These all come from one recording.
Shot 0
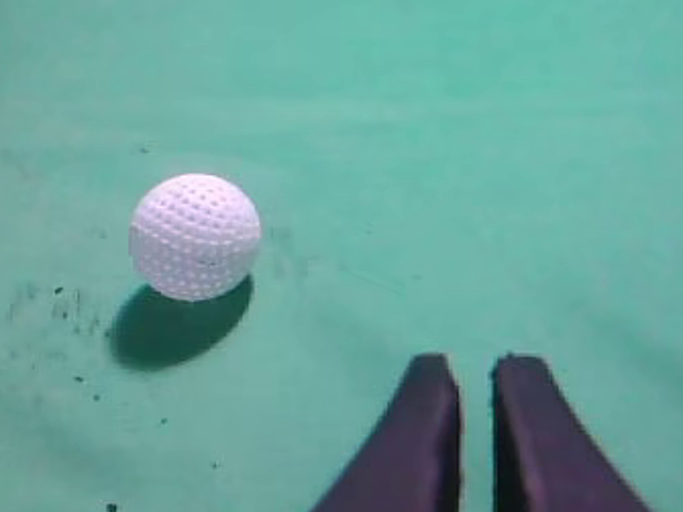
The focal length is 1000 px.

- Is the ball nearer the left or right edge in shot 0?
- Left.
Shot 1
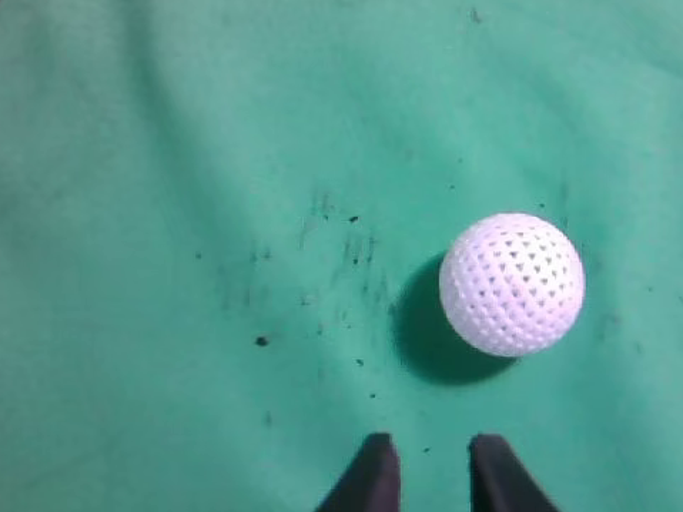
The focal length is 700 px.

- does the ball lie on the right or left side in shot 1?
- Right.
